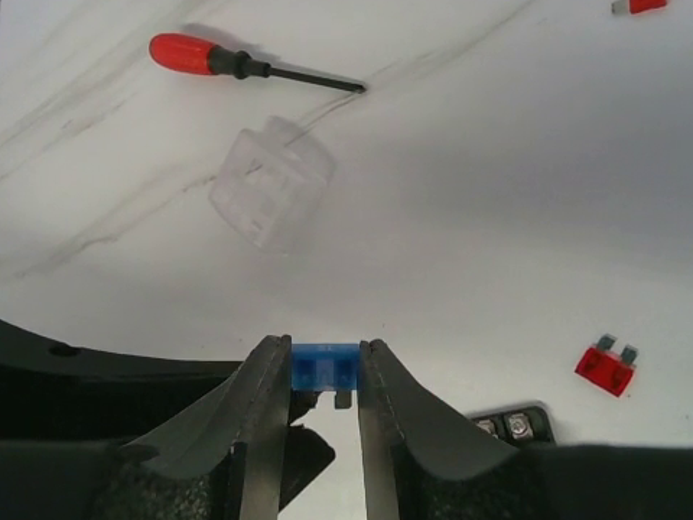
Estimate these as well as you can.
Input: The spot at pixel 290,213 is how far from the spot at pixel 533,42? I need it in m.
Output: 0.148 m.
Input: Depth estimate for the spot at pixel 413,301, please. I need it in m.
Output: 0.273 m.
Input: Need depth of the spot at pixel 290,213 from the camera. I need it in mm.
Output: 319 mm.
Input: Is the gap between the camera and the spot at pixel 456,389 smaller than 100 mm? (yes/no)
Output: No.
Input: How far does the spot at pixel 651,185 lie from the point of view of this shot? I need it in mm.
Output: 219 mm.
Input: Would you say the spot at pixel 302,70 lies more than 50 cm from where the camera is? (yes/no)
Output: No.
